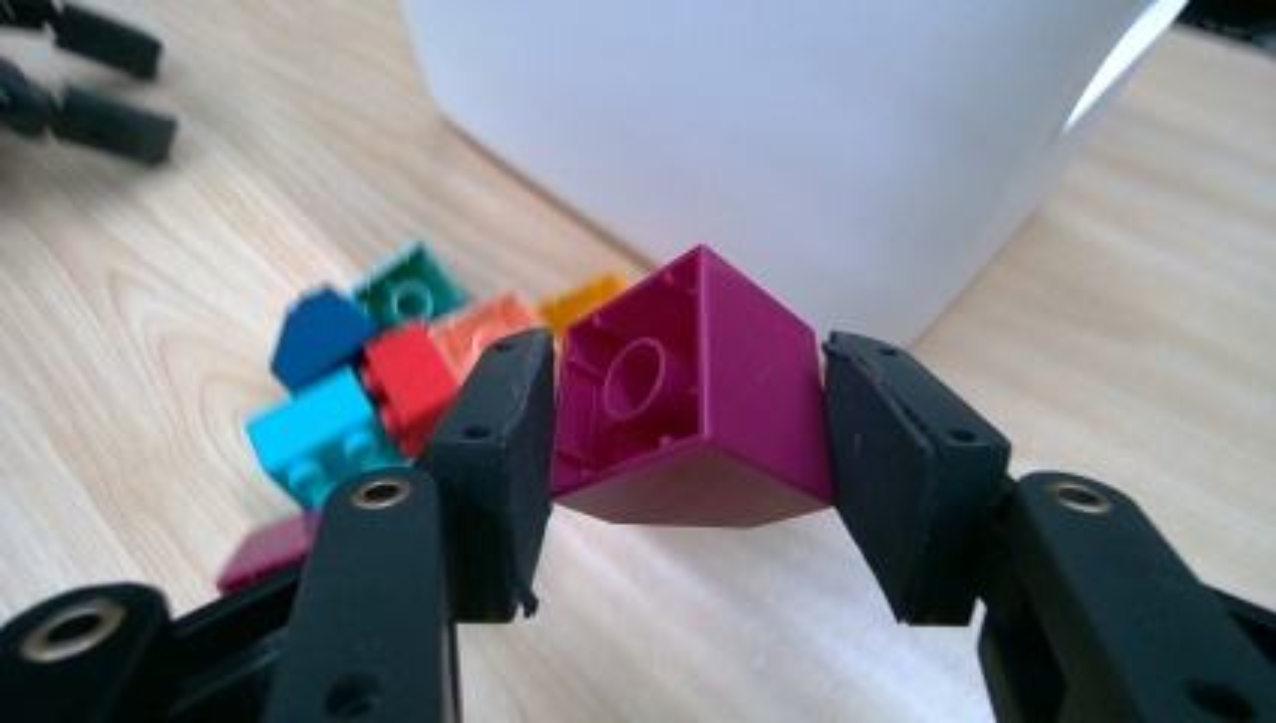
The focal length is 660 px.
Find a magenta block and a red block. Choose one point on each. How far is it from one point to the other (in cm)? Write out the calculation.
Magenta block: at (272, 549), depth: about 16.3 cm
Red block: at (404, 372), depth: about 18.8 cm
Offset across the image: about 5.1 cm
Depth offset = 18.8 - 16.3 = 2.5 cm
Distance = sqrt(offset across the image^2 + depth offset^2) = sqrt(5.1^2 + 2.5^2) = 5.7 cm
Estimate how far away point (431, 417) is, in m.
0.184
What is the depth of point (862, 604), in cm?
17.8
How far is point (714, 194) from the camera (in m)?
0.189
